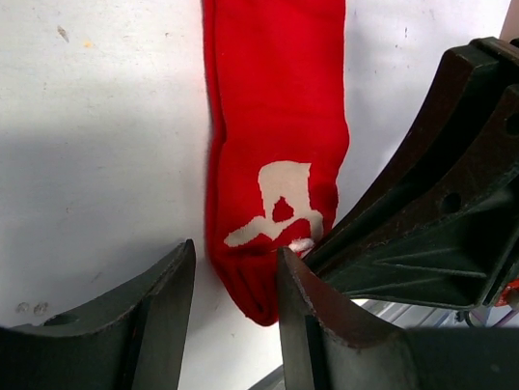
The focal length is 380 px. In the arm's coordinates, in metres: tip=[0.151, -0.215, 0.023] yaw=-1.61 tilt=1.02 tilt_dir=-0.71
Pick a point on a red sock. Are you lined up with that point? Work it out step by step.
Red sock: pixel (273, 26)
Where the gripper would land if lowered vertically: (212, 246)
Gap right in the picture ~ 0.031 m
Gap up in the picture ~ 0.094 m
Picture right, in the arm's axes = (cos(yaw), sin(yaw)) = (cos(-1.61), sin(-1.61)) = (-0.039, -0.999)
Picture up, in the arm's axes = (-sin(yaw), cos(yaw)) = (0.999, -0.039)
Move = gap right * picture right + gap up * picture up = 0.031 * (-0.039, -0.999) + 0.094 * (0.999, -0.039) = (0.093, -0.035) m
New position = tip + move = (0.151, -0.215) + (0.093, -0.035) = (0.244, -0.250) m
Length of the move = sqrt(0.093**2 + (-0.035)**2) = 0.099 m
Lined up (within 0.02 m)? 0.099 >= 0.02, so no
